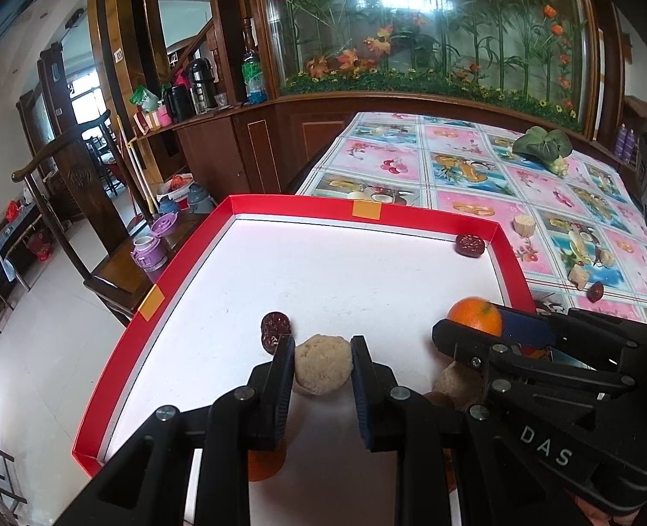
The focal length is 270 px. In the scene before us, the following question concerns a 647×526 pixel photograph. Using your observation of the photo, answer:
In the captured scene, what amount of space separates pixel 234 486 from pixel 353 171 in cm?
34.9

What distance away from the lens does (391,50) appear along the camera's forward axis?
0.945 meters

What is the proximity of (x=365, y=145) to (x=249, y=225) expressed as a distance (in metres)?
0.274

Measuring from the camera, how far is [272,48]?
1037 mm

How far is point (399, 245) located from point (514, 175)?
303 mm

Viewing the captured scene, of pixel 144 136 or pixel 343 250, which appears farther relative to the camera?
pixel 144 136

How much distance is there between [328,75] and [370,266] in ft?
4.322

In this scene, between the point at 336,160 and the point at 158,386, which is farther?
the point at 336,160

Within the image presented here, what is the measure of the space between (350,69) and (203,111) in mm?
912

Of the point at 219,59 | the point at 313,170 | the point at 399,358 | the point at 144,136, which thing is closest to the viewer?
the point at 399,358

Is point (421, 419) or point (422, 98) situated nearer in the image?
point (421, 419)

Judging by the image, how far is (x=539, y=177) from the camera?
0.334 meters

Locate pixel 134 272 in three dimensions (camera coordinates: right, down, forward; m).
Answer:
(-0.577, 0.022, 0.662)

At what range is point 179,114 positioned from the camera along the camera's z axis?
120.7 cm

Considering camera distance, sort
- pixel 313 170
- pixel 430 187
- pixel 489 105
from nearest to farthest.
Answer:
pixel 430 187 → pixel 313 170 → pixel 489 105

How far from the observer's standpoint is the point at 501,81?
877mm

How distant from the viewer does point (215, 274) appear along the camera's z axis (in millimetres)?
204

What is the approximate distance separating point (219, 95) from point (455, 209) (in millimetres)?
1542

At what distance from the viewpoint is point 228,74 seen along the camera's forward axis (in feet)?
3.687

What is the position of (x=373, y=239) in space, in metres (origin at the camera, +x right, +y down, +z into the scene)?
(0.043, -0.020, 0.225)

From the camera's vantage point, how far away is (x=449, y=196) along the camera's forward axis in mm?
292

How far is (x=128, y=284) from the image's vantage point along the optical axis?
0.626 m

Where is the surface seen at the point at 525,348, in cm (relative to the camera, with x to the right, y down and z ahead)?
(11.7, 4.8, 11.5)
